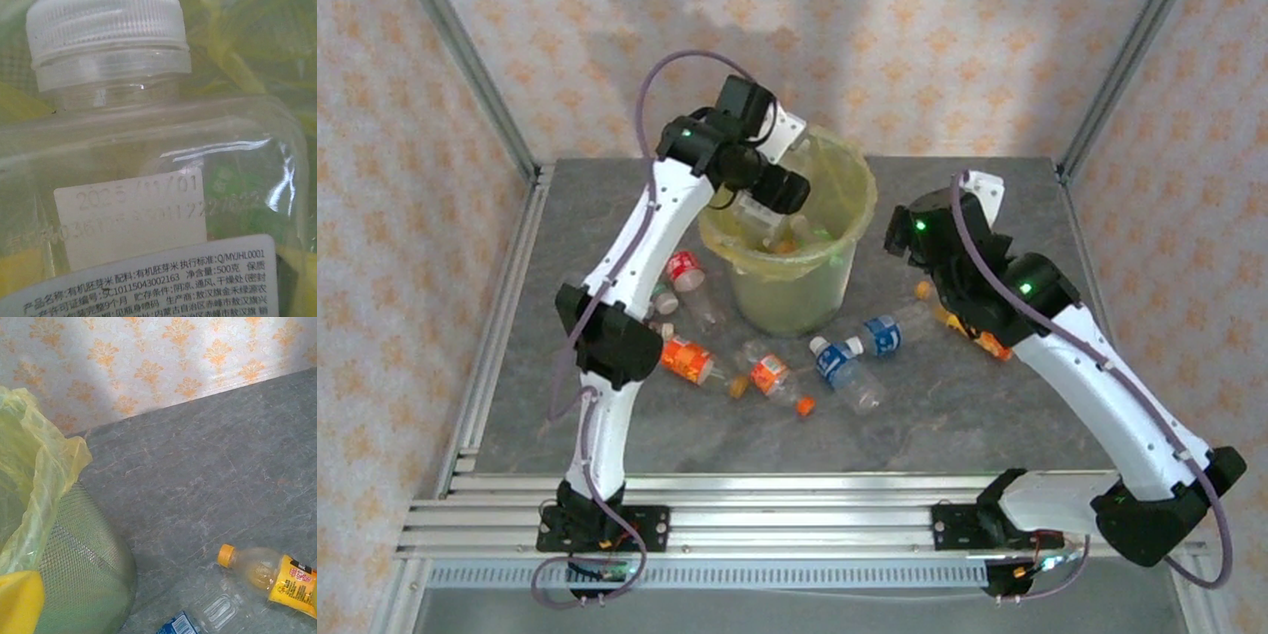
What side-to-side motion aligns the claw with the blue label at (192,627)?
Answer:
Right: 1.7 cm.
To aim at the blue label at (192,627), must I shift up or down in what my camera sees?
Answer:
Down.
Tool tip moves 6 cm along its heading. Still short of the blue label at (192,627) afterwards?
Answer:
Yes.
